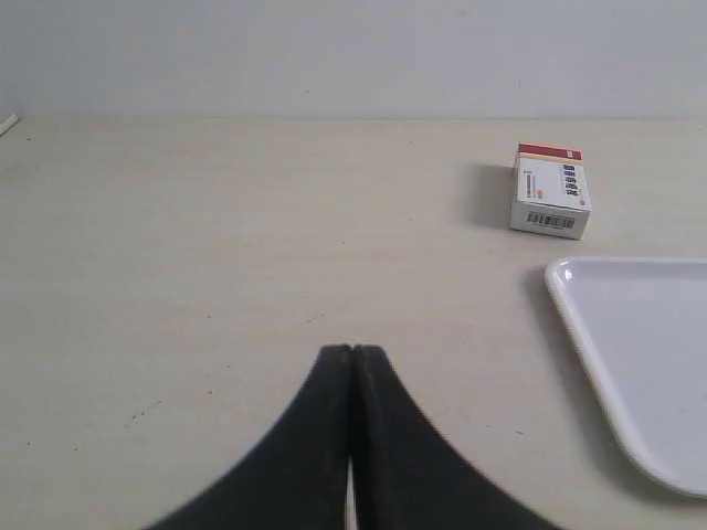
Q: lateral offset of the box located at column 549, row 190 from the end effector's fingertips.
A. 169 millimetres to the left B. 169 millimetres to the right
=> B.
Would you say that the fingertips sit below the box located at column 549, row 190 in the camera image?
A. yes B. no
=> A.
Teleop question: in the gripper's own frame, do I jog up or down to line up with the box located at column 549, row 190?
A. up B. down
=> B.
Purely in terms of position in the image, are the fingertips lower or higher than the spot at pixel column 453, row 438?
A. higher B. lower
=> A.
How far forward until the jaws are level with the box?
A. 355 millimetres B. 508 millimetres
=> A.
